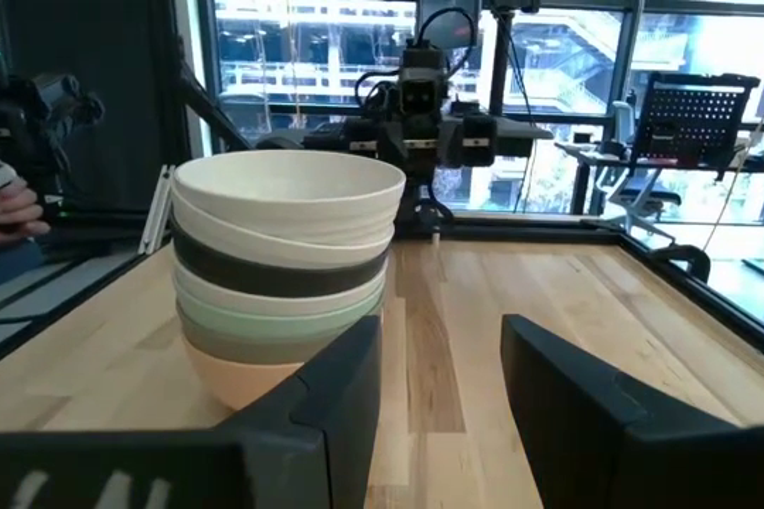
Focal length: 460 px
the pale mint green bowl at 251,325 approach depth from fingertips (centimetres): 15
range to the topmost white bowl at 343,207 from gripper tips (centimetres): 16
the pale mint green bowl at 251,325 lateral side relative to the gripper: left
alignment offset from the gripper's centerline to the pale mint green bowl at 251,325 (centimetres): left by 10, down by 8
